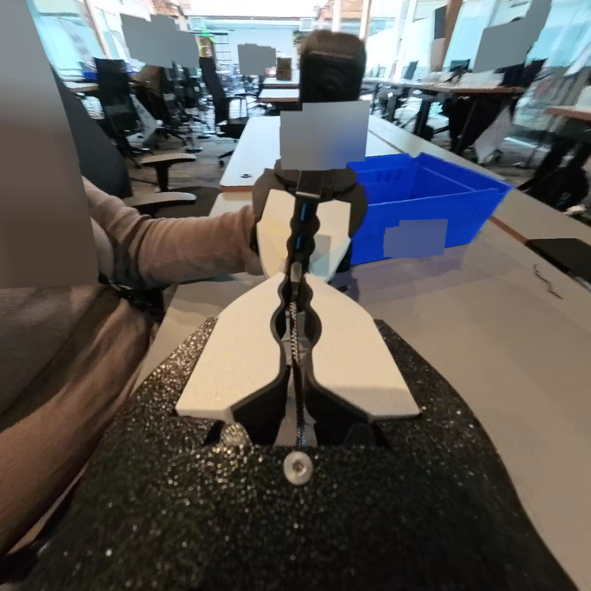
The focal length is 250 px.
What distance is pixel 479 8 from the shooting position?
438.4cm

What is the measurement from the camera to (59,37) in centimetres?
369.2

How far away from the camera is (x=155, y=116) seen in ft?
12.135

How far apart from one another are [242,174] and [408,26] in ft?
21.469

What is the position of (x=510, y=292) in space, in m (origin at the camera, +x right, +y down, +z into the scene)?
(0.302, -0.005, 0.348)

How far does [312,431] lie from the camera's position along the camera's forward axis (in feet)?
0.706

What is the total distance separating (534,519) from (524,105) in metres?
6.190

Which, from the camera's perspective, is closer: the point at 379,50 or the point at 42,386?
the point at 42,386

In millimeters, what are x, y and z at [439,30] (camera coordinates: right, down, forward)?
(1486, -2741, 2566)

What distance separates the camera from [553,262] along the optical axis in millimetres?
410

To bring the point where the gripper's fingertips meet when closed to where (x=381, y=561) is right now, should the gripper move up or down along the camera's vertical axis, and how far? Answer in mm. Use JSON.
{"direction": "down", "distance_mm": 51}

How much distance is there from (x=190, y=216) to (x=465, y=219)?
0.737 m

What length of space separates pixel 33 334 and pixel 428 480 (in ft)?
0.900

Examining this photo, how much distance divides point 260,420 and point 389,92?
5.285 metres

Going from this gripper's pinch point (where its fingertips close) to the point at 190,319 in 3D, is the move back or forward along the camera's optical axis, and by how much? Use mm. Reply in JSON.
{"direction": "forward", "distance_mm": 167}

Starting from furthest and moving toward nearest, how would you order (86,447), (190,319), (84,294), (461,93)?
(461,93) > (190,319) > (84,294) > (86,447)

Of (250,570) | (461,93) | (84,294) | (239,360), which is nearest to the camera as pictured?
(250,570)

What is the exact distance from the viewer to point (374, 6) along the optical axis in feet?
15.568

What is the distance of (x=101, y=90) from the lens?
2513mm

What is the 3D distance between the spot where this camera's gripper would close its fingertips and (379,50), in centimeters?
702.5

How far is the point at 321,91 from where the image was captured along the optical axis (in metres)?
0.175

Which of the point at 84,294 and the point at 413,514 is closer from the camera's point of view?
the point at 413,514

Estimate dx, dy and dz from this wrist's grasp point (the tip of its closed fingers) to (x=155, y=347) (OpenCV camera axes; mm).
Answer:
(-158, 68, 135)

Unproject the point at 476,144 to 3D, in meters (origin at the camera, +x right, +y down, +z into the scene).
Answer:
(2.034, -1.704, 2.793)

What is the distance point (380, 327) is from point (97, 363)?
268mm

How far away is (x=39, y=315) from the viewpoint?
0.661 feet

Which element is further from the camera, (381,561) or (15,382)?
(15,382)
